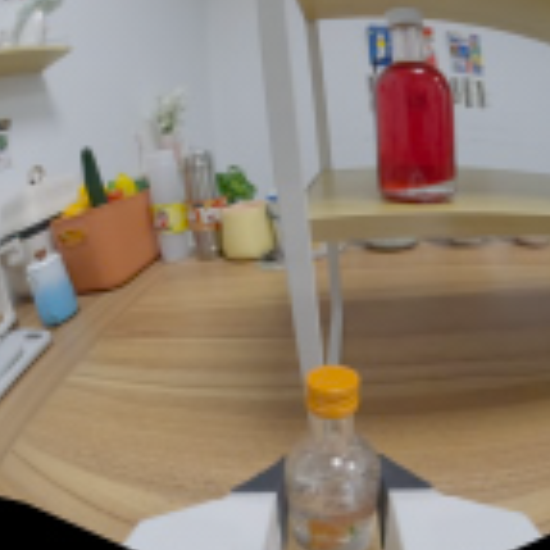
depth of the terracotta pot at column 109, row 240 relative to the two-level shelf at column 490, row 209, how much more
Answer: The terracotta pot at column 109, row 240 sits 0.410 metres further back.
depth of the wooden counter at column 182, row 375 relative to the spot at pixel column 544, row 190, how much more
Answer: The wooden counter at column 182, row 375 sits 0.143 metres further back.
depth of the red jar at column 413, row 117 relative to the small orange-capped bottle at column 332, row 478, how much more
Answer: The red jar at column 413, row 117 sits 0.033 metres further back.
